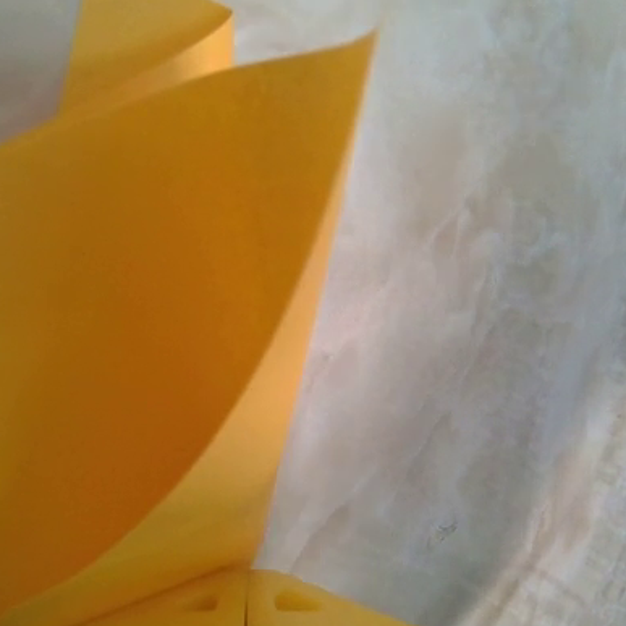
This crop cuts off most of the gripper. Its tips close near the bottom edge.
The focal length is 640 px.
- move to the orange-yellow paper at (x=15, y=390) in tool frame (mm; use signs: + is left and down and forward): [24, -41, -11]
